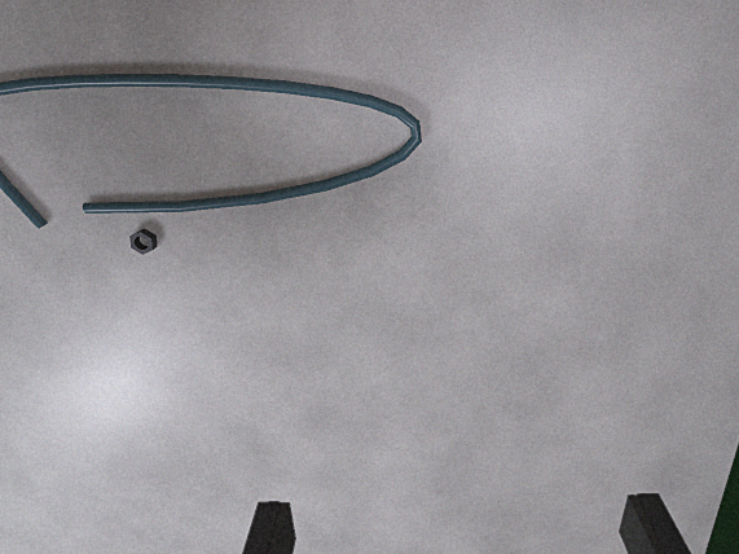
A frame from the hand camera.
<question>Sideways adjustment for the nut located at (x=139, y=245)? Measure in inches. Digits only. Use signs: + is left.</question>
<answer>6.8</answer>
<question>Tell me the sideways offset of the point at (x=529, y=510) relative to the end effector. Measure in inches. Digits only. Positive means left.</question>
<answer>-3.4</answer>
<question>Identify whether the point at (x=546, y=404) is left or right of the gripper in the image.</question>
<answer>right</answer>
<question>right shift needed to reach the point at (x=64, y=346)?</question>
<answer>no</answer>
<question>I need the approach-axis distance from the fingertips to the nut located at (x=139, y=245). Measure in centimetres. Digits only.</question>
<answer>21.8</answer>
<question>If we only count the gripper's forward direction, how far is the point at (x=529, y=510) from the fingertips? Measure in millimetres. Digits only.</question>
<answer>206</answer>
